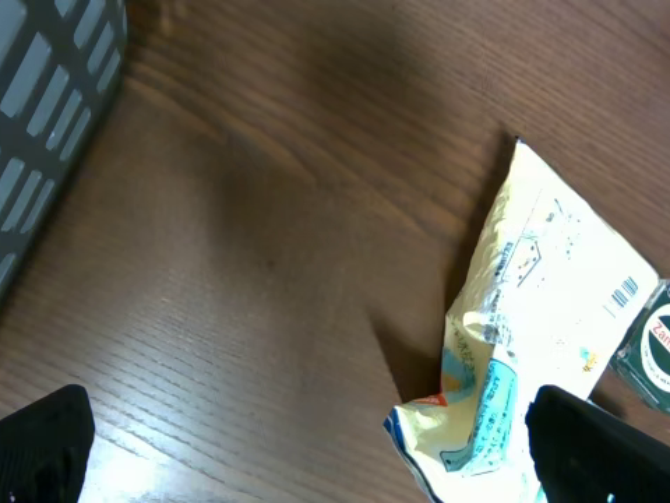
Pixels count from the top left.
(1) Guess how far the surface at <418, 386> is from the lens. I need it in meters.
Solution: approximately 0.283 m
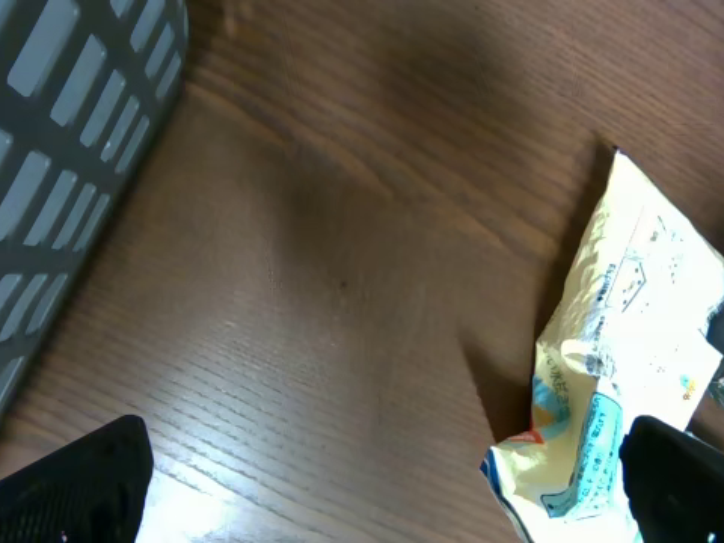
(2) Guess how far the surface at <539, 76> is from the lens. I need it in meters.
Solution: approximately 0.291 m
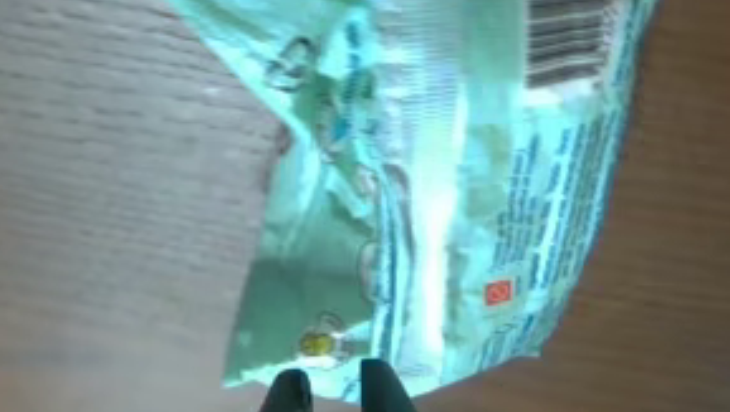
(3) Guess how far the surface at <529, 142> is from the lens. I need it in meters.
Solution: approximately 0.124 m
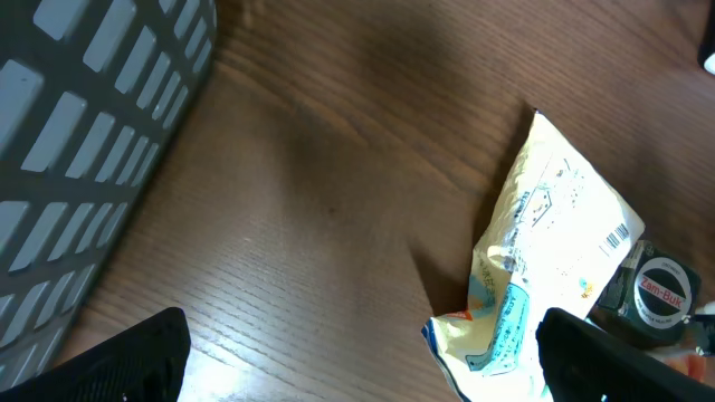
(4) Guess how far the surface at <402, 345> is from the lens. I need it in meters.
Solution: approximately 0.271 m
